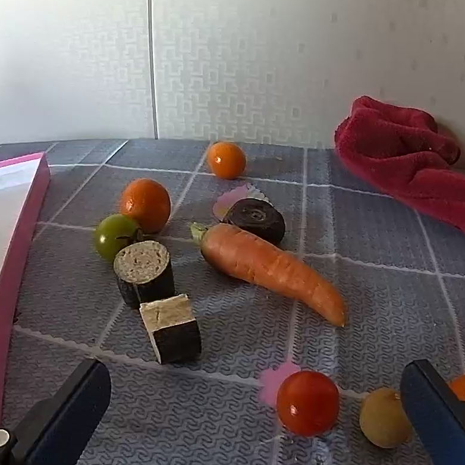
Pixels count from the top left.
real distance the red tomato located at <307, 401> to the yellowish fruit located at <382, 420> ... 4 centimetres
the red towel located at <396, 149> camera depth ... 29 centimetres
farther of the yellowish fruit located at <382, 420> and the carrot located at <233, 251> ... The carrot
